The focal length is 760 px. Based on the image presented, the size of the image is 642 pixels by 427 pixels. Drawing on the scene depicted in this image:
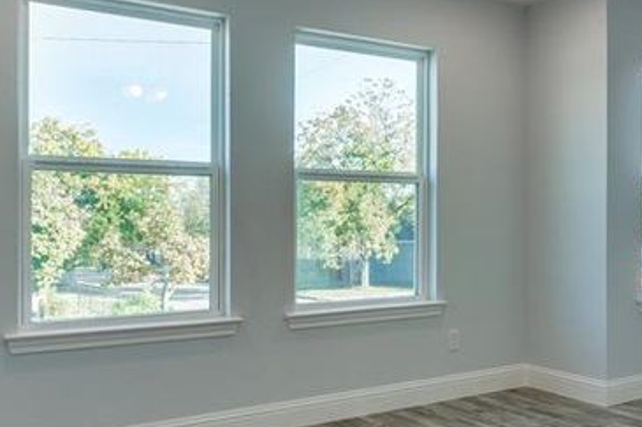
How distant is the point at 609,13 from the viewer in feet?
14.9

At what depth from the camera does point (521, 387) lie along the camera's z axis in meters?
5.08

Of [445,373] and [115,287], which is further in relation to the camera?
[445,373]

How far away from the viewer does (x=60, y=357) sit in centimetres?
388

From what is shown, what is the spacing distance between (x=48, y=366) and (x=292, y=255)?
4.26 ft

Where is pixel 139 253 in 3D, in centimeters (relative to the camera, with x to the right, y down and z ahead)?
(-86, 20, 410)

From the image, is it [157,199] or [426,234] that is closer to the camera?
[157,199]

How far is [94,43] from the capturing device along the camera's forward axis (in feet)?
13.2

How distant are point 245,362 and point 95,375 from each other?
2.40ft

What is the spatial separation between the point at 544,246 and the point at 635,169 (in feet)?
2.66

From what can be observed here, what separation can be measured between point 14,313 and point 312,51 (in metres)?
2.06

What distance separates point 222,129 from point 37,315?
49.5 inches

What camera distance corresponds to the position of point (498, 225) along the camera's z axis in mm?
5054

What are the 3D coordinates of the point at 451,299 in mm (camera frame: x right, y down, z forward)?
(855, 558, 4887)

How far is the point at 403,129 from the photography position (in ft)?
16.0

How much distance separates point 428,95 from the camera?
4.90m

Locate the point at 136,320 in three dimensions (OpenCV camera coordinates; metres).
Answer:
(-0.87, 0.53, 4.07)

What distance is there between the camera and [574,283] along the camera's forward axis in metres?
4.75

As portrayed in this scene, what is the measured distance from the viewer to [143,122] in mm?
4110

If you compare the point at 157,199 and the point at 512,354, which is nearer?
the point at 157,199

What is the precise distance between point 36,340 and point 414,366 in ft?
6.92
